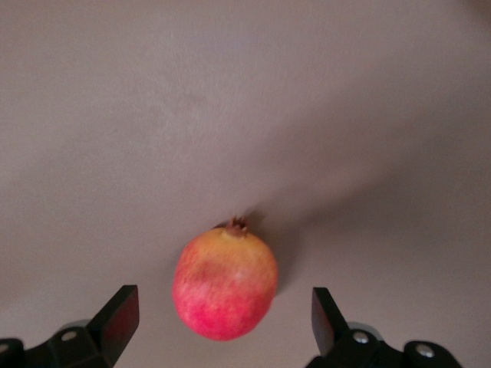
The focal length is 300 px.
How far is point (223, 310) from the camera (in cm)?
18.8
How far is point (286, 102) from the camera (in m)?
0.224
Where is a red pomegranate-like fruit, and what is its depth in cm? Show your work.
Pixel: (225, 277)
Edge pixels: (180, 318), (267, 247)
Span in pixels = √((267 − 180)² + (318 − 247)²) = 112 px
Real span ≈ 7.7 cm
Depth = focal length × real span ÷ span in pixels = 300 × 7.7 ÷ 112 = 20.6 cm
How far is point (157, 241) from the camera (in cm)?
25.9
